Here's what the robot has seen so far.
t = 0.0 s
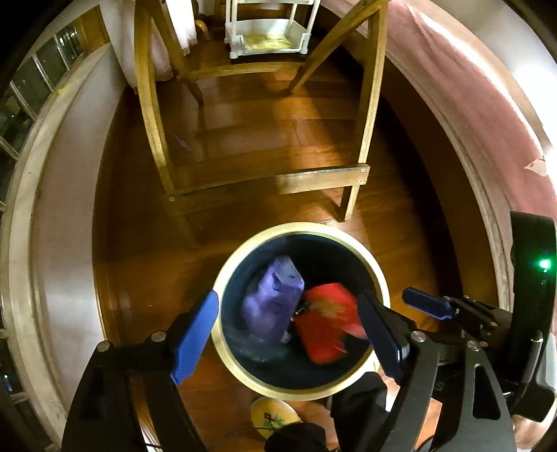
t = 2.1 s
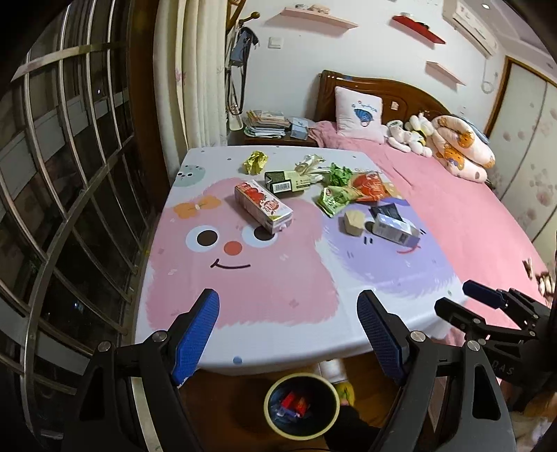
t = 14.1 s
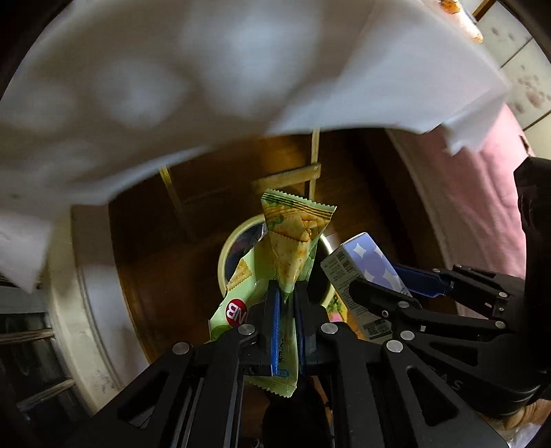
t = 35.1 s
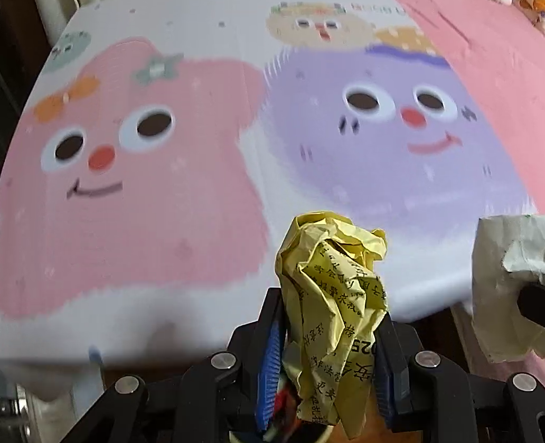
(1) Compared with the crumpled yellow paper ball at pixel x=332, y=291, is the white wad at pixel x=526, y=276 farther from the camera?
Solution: Yep.
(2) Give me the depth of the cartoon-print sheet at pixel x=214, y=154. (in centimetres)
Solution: 33cm.
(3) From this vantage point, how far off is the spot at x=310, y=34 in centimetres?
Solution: 43cm.
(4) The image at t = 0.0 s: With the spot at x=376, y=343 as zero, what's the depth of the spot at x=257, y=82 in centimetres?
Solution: 59cm.
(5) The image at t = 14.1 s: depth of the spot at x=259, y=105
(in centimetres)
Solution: 12cm.
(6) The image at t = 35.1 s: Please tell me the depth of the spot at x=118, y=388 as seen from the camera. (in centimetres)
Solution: 7cm.
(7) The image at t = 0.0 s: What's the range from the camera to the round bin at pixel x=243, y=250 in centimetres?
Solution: 26cm.
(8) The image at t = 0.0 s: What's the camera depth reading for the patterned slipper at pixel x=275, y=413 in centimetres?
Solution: 37cm.
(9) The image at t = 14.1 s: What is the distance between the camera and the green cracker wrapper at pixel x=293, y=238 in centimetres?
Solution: 11cm.
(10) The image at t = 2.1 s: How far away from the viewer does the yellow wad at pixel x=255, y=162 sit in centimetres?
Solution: 57cm.
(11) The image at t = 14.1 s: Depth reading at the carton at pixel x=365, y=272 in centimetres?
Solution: 15cm.
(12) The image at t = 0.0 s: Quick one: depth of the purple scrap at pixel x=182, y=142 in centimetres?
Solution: 56cm.
